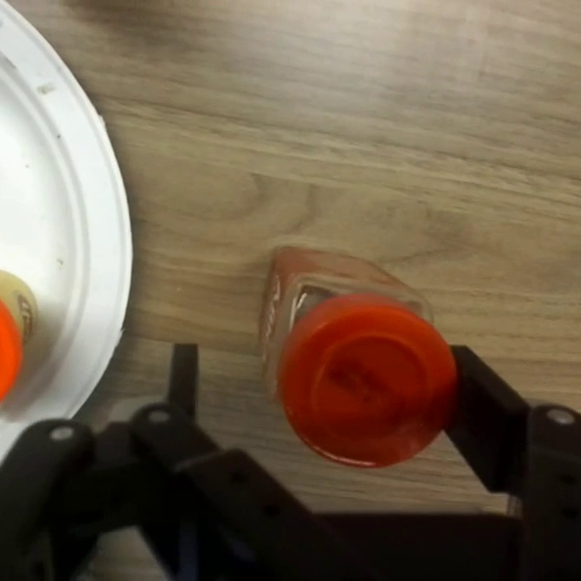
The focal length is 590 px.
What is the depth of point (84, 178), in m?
0.217
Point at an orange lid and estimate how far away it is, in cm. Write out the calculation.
Location: (367, 364)
Opposite edges: (332, 458), (400, 305)
Apparent span = √((400 − 332)² + (458 − 305)²) = 167 px
Actual span ≈ 3.8 cm
Distance from the camera = focal length × actual span / apparent span = 590 × 3.8 / 167 = 13.4 cm
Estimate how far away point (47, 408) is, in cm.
23.9
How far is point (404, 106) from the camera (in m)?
0.238
